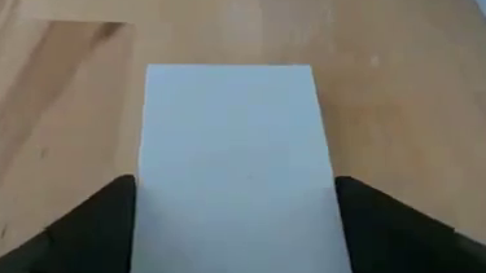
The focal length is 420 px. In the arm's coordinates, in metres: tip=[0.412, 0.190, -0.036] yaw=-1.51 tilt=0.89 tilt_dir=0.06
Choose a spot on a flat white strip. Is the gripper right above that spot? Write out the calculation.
Flat white strip: pixel (232, 183)
Where the gripper would land: (247, 202)
Offset right in the picture ≈ -0.004 m
Offset up in the picture ≈ 0.003 m
Picture right, in the arm's axes = (cos(yaw), sin(yaw)) = (cos(-1.51), sin(-1.51)) = (0.061, -0.998)
Picture up, in the arm's axes = (-sin(yaw), cos(yaw)) = (0.998, 0.061)
Move = offset right × picture right + offset up × picture up = -0.004 × (0.061, -0.998) + 0.003 × (0.998, 0.061) = (0.003, 0.004) m
Target = tip + move = (0.412, 0.190) + (0.003, 0.004) = (0.415, 0.194) m
Distance to move = √(0.003² + 0.004²) = 0.005 m
Lined up (within 0.02 m)? 0.005 < 0.02, so yes
